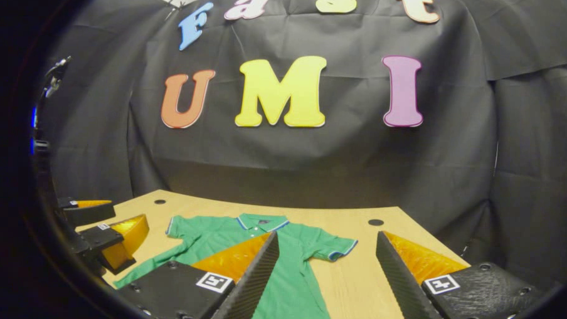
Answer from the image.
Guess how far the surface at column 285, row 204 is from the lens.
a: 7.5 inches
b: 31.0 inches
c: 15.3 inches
b
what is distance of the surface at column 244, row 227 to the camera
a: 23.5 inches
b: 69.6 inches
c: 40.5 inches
a
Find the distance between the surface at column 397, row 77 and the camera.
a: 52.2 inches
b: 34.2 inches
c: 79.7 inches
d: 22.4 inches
d
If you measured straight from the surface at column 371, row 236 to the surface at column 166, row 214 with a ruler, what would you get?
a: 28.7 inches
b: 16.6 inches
a
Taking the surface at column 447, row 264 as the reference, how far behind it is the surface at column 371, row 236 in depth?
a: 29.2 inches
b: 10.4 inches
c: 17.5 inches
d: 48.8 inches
c
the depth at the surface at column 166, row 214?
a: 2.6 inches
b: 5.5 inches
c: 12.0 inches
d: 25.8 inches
d
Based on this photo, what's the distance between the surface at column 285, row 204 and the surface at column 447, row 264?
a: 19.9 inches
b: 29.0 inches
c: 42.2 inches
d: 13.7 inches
b
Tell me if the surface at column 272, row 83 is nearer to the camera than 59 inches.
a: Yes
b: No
a
